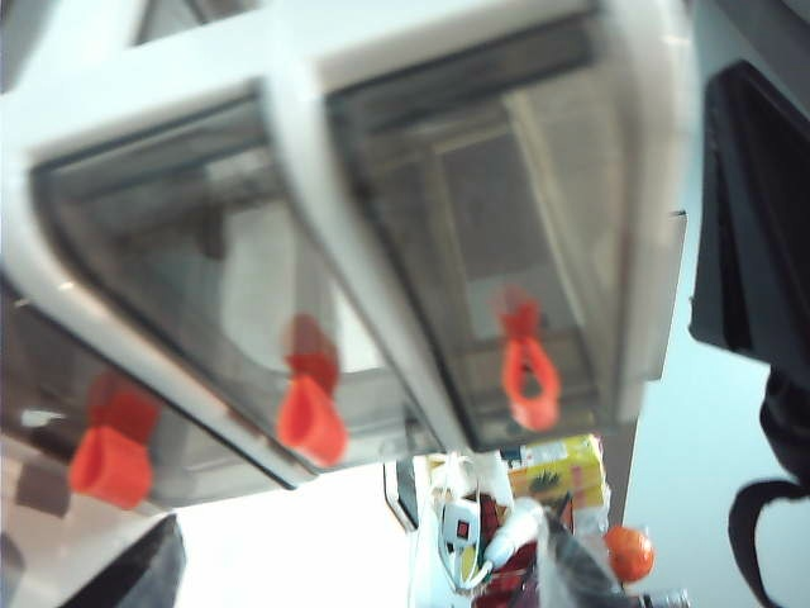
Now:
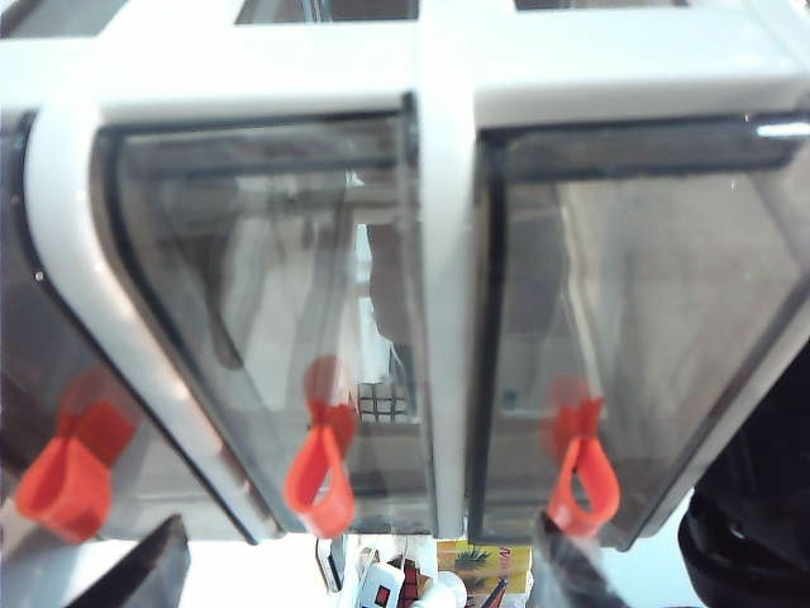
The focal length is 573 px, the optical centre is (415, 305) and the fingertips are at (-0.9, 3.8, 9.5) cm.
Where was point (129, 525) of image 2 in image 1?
[188, 493]
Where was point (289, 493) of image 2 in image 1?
[283, 432]
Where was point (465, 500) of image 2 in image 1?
[452, 416]
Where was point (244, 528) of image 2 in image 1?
[276, 476]
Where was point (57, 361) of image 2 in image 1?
[73, 367]
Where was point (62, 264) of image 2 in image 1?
[34, 287]
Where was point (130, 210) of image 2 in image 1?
[74, 231]
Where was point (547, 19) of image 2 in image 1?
out of view
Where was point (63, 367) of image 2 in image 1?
[80, 372]
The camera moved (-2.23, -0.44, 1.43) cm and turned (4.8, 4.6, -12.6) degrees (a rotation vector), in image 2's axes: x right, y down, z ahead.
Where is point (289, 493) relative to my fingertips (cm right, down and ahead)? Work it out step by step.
In image 1: (283, 432)
Lens distortion: small
Corrected for the turn = (283, 432) rotated by (-4.8, -4.6, 12.6) degrees = (199, 448)
Shift in x = 199 - 289 = -90 px
Pixels from centre = 199 - 415 = -216 px
Depth = (focal length · move right - pixels from centre · move ahead) / shift = (573 · (-2.23) - (-216) · 1.43) / (-90) = (-1277.79 - (-308.88)) / (-90) = -968.91 / (-90) = 10.8 cm
Right of the camera = (x - centre x) · depth / focal length = (289 - 415) · 10.8 / 573 = -2.4 cm
Down from the camera = (y - centre y) · depth / focal length = (493 - 305) · 10.8 / 573 = 3.5 cm
From the fingertips = (right, down, depth) - fingertips = (-2.4, 3.5, 10.8) - (-0.9, 3.8, 9.5) = (-1.5, -0.3, 1.3) cm
Between the fingers? maybe
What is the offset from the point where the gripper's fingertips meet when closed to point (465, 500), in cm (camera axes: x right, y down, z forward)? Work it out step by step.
In image 1: (452, 416)
Lens distortion: small
Corrected for the turn = (452, 416) rotated by (-4.8, -4.6, 12.6) degrees = (376, 467)
Shift in x = 376 - 465 = -89 px
Pixels from centre = 376 - 415 = -39 px
Depth = (focal length · move right - pixels from centre · move ahead) / shift = (573 · (-2.23) - (-39) · 1.43) / (-89) = (-1277.79 - (-55.77)) / (-89) = -1222.02 / (-89) = 13.7 cm
Right of the camera = (x - centre x) · depth / focal length = (465 - 415) · 13.7 / 573 = 1.2 cm
Down from the camera = (y - centre y) · depth / focal length = (500 - 305) · 13.7 / 573 = 4.7 cm
From the fingertips = (right, down, depth) - fingertips = (1.2, 4.7, 13.7) - (-0.9, 3.8, 9.5) = (2.1, 0.9, 4.2) cm
Between the fingers? no
